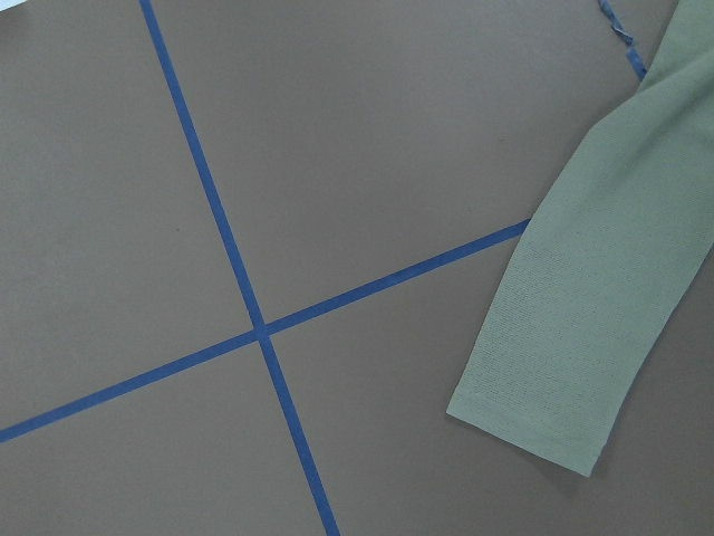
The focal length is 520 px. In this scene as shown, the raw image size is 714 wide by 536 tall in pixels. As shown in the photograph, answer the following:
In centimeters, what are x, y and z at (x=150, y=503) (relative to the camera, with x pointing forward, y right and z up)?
(41.5, -16.6, -18.6)

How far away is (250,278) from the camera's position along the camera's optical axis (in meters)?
0.45

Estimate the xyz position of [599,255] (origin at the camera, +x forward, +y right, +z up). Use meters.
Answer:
(0.434, 0.202, 0.013)

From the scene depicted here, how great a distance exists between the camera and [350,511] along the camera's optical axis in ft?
1.33

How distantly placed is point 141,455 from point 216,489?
0.07m

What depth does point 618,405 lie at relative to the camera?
41.0 centimetres

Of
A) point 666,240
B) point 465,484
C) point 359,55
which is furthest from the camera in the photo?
point 359,55

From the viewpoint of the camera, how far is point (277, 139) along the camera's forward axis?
1.541 feet

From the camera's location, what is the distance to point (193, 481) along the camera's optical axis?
1.366 ft

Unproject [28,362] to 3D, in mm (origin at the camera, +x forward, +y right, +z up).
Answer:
(441, -281, -78)

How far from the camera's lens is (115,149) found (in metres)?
0.47

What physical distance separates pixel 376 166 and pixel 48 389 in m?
0.34

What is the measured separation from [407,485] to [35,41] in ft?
1.75

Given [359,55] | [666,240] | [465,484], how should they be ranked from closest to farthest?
[465,484] < [666,240] < [359,55]

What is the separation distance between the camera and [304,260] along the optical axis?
1.466 feet

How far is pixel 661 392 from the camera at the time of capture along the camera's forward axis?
1.353ft

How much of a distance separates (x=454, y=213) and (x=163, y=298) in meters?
0.26

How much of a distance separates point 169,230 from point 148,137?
9.2 cm

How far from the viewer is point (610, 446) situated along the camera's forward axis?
0.41 meters

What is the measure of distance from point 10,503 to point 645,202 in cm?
58.3

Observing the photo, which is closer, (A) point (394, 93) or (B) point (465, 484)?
(B) point (465, 484)

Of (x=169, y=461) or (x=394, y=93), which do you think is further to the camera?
(x=394, y=93)

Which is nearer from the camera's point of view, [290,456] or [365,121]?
[290,456]
